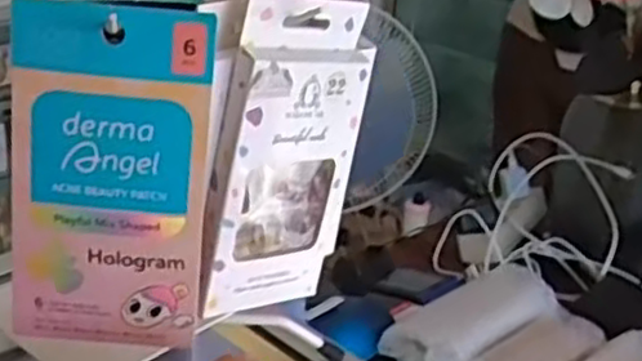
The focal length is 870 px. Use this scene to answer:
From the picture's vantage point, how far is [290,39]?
0.368m

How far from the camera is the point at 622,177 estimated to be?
3.626 feet

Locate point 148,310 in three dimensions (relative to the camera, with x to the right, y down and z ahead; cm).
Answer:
(-7.3, 5.5, 36.5)

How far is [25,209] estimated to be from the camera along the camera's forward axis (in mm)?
348

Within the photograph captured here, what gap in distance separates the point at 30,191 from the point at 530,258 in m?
0.859

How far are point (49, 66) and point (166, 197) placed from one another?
0.069 meters

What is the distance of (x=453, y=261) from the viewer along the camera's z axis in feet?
3.691

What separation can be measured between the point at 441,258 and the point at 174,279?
0.800 meters

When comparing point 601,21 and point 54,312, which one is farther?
point 601,21

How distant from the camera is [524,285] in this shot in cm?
85.2

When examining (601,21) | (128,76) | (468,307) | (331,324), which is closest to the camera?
(128,76)

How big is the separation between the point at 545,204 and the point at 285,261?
85.8 cm

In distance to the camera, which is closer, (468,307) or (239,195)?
(239,195)

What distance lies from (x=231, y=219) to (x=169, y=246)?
0.029 metres

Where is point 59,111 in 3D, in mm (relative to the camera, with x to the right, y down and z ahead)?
(-103, -27, 335)

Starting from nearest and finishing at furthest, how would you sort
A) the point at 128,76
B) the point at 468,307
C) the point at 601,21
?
1. the point at 128,76
2. the point at 468,307
3. the point at 601,21

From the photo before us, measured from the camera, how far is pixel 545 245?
1.101 metres

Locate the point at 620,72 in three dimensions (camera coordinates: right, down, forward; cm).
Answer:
(36.5, -13.2, 108.2)

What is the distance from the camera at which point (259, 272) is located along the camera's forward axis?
396 millimetres

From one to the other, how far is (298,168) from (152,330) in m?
0.096

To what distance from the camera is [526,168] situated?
121.5 cm

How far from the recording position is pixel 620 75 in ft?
3.561
